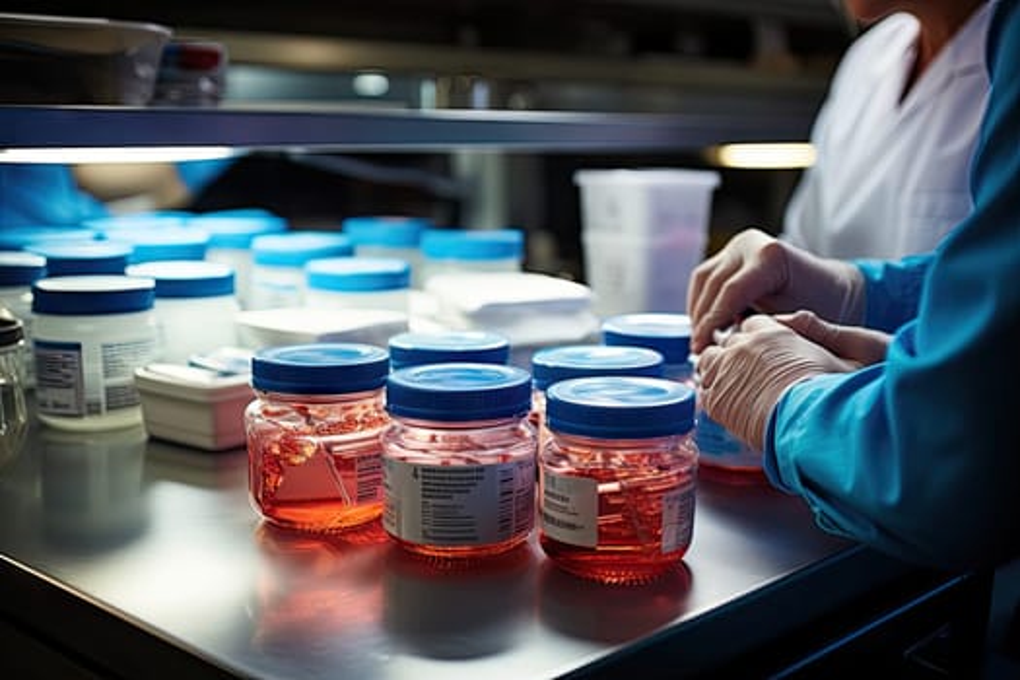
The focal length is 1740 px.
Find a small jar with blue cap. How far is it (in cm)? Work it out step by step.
Pixel: (618, 476)
Endpoints: (612, 583), (622, 375)
Size in pixels = sqrt((622 - 612)**2 + (583 - 375)**2) = 208 px
True size ~ 10.7 cm
Distance = focal length * true size / size in pixels = 1740 * 10.7 / 208 = 89.5 cm
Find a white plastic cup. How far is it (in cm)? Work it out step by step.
Pixel: (644, 236)
Endpoints: (620, 313), (663, 170)
Size in pixels = sqrt((663 - 620)**2 + (313 - 170)**2) = 149 px
True size ~ 12.1 cm
Distance = focal length * true size / size in pixels = 1740 * 12.1 / 149 = 141.3 cm
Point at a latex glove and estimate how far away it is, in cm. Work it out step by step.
Pixel: (770, 284)
Endpoints: (688, 290), (863, 280)
Size in pixels = sqrt((863 - 688)**2 + (290 - 280)**2) = 175 px
True size ~ 11.6 cm
Distance = focal length * true size / size in pixels = 1740 * 11.6 / 175 = 115.3 cm
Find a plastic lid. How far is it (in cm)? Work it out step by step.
Pixel: (620, 407)
Endpoints: (546, 407), (692, 408)
Size in pixels = sqrt((692 - 546)**2 + (408 - 407)**2) = 146 px
True size ~ 7.5 cm
Distance = focal length * true size / size in pixels = 1740 * 7.5 / 146 = 89.4 cm
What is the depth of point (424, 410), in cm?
90.0
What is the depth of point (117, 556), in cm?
91.8
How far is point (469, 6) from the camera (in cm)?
192.4
